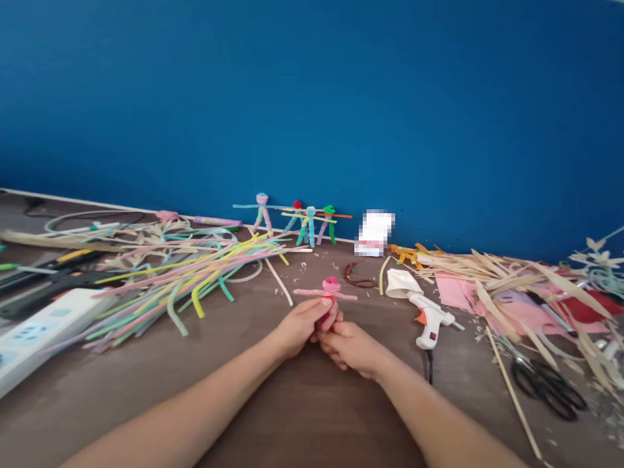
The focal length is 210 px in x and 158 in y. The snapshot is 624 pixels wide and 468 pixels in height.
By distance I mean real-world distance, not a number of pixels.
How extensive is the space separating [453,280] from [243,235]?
1.786 ft

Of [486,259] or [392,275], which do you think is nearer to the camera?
[392,275]

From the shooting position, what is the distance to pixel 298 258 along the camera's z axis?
0.509m

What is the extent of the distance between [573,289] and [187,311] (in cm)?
77.4

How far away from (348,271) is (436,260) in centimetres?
23.7

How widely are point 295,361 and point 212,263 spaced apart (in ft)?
0.871

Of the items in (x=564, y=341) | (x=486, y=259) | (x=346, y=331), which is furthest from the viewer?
(x=486, y=259)

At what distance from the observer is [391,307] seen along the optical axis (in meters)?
0.400

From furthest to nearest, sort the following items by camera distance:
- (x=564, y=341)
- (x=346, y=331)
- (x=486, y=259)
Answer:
(x=486, y=259), (x=564, y=341), (x=346, y=331)

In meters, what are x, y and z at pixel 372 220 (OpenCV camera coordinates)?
(0.137, -0.041, 0.458)

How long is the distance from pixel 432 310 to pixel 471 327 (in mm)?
90

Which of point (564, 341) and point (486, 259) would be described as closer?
point (564, 341)

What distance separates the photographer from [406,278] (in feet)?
1.431

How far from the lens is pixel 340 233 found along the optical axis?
53.5cm

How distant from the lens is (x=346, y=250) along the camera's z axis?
1.776 feet

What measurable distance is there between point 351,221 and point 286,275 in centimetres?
22.8

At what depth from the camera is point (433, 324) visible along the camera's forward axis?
349mm

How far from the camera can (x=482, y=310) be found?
38.7 cm

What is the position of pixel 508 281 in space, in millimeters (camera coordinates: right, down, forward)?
(470, 152, 433)

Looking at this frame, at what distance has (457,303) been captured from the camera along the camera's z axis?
410 mm

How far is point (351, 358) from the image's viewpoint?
10.31 inches

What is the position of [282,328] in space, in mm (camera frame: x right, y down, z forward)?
(-35, 163, 285)
